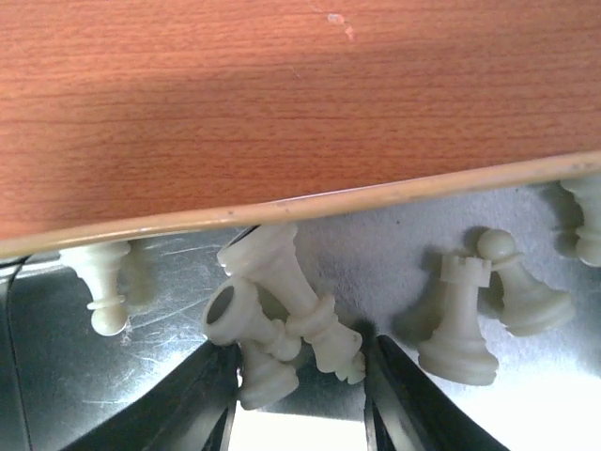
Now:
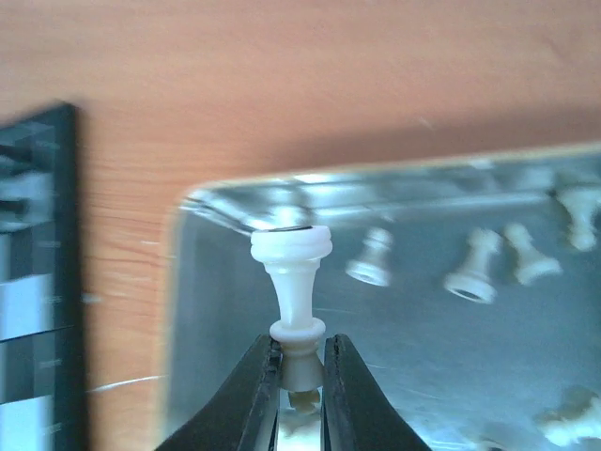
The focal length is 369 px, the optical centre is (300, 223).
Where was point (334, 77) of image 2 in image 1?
out of view
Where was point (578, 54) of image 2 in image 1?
out of view
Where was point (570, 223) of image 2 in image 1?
[585, 209]
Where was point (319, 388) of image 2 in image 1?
moved
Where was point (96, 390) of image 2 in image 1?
out of view
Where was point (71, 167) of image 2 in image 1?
out of view
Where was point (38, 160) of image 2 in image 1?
out of view
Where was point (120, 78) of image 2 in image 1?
out of view
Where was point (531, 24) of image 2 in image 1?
out of view
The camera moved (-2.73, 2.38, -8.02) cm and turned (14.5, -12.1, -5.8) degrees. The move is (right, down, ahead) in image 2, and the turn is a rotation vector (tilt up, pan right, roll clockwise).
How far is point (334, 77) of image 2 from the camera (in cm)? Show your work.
In image 1: out of view, so can't triangulate
Estimated depth ≈ 19.9 cm
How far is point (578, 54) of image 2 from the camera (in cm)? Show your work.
In image 1: out of view, so can't triangulate
Estimated depth ≈ 16.9 cm
